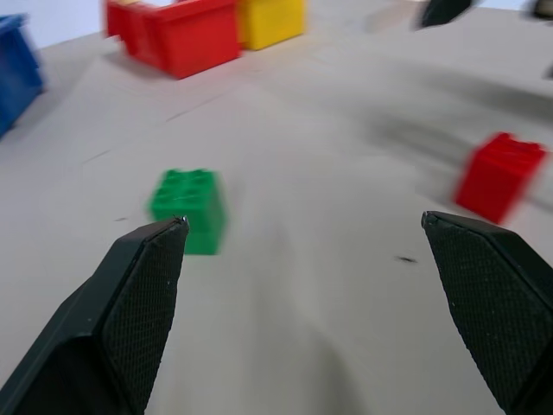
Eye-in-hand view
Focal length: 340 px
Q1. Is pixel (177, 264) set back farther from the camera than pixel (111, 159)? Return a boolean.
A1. false

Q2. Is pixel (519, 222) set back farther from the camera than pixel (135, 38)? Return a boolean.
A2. false

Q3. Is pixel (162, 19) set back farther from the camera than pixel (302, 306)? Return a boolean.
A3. true

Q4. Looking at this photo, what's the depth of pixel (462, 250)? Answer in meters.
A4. 0.081 m

